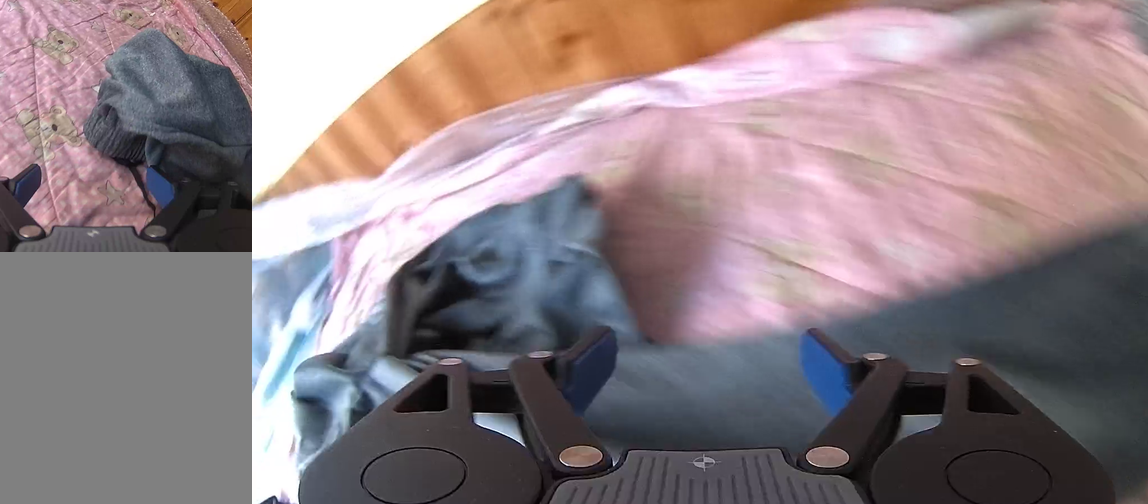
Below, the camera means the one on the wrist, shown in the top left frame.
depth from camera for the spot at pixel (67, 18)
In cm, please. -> Somewhere near 28.7 centimetres.
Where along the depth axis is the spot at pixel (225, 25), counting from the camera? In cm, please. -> Maybe 43.7 centimetres.
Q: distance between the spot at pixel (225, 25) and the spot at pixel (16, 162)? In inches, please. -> It's about 20.3 inches.
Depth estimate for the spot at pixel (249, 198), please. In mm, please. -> I'd say 83 millimetres.
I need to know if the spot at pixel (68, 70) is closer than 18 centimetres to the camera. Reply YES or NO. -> NO
